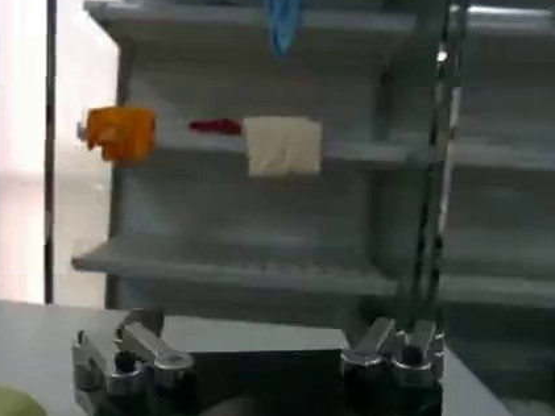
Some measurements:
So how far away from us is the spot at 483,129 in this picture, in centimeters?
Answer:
I'd estimate 149.7cm.
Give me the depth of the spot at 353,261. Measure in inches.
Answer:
Close to 55.5in.
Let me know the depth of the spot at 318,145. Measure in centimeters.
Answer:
Around 116.6cm.
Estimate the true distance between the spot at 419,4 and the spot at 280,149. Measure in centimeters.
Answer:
53.0cm or so.
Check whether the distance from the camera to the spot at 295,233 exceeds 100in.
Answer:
nope
